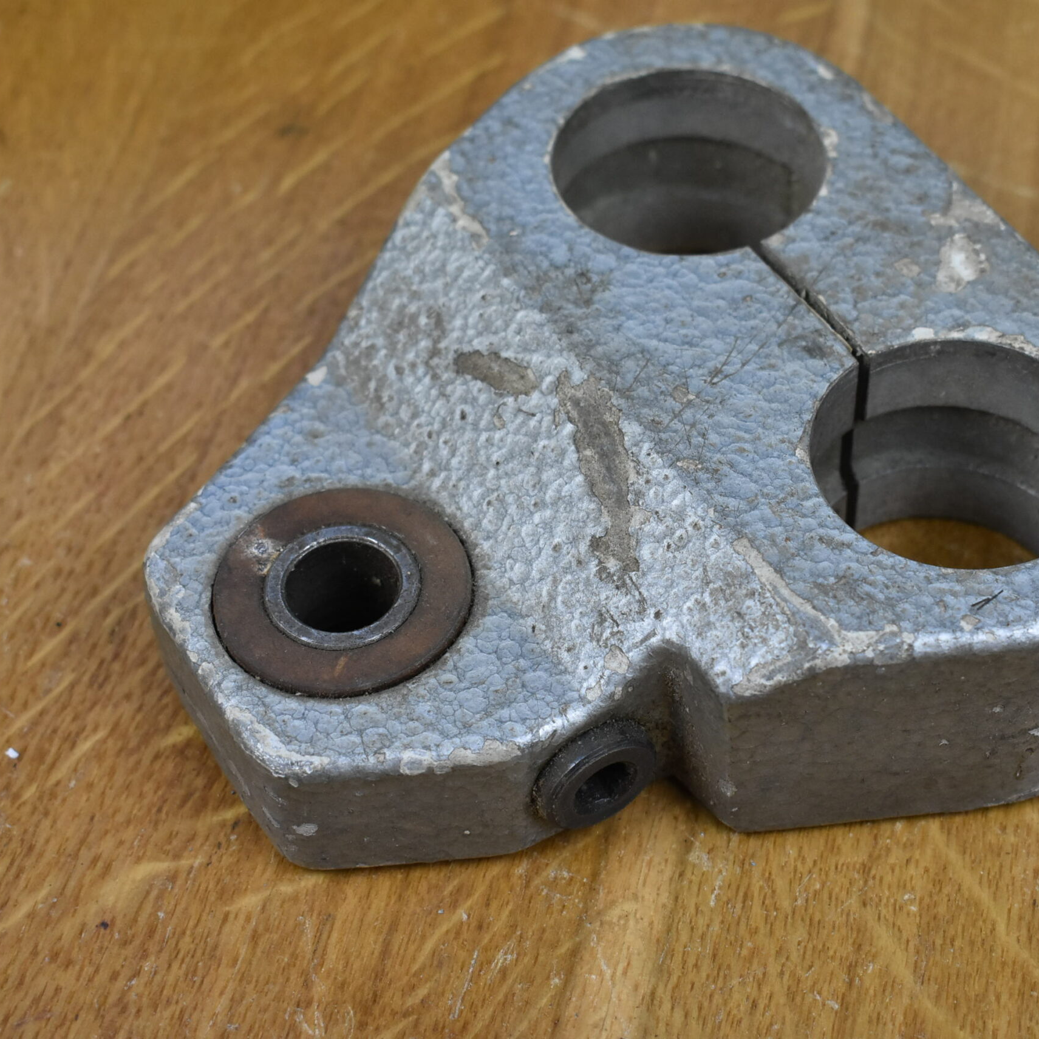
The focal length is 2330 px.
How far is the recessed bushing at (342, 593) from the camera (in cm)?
26.0
